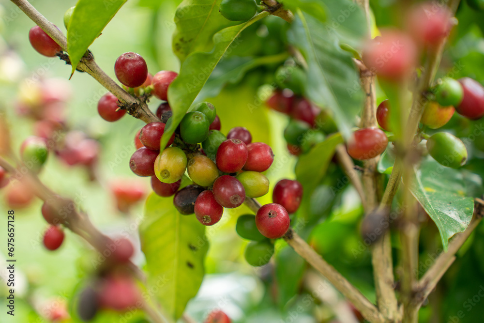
Question: The green leaf at column 199, row 74 from the coffee cherry at column 393, row 61, distance (millimeters)? A rough figure will do. Answer in a sentence.
Answer: From the green leaf at column 199, row 74 to the coffee cherry at column 393, row 61 it is 76 millimeters.

Question: How wide must the gripper open to fit around the coffee cherry at column 393, row 61 (millimeters)? A rough figure will do. Answer in a sentence.
Answer: The physical width of the coffee cherry at column 393, row 61 comes out to 13 millimeters.

Question: If you measured the green coffee cherry at column 447, row 149 with a tape, what would you get along its longest side (millimeters)? A rough figure will do. Answer in a sentence.
Answer: A ruler laid along the green coffee cherry at column 447, row 149 would read about 18 millimeters.

Question: I need the width of the green coffee cherry at column 447, row 149. Answer in millimeters. A rough figure will do. Answer in a sentence.
Answer: The green coffee cherry at column 447, row 149 measures 13 millimeters across.

Question: In terms of distance to the camera, which is greater: the coffee cherry at column 393, row 61 or the green leaf at column 199, row 74? Answer in a sentence.
Answer: Of the pair the coffee cherry at column 393, row 61 and the green leaf at column 199, row 74, the one farther out is the green leaf.

